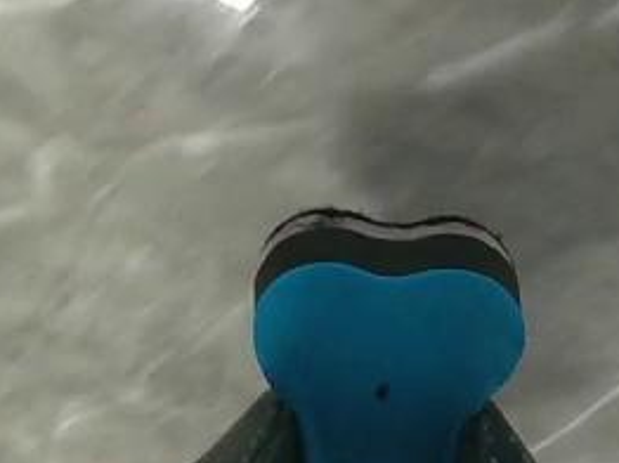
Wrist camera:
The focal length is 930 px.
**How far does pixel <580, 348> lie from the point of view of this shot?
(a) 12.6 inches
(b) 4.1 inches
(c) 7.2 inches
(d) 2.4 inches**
(c) 7.2 inches

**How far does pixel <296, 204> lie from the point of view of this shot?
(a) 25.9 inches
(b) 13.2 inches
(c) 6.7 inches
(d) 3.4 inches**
(c) 6.7 inches

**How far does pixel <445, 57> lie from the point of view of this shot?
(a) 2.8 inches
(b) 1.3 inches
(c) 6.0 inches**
(c) 6.0 inches

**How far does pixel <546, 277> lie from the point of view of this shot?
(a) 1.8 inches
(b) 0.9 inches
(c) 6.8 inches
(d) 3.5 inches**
(c) 6.8 inches

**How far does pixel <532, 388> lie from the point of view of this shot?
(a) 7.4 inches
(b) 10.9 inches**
(a) 7.4 inches

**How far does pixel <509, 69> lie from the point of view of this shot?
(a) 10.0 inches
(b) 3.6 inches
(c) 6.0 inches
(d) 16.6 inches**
(c) 6.0 inches

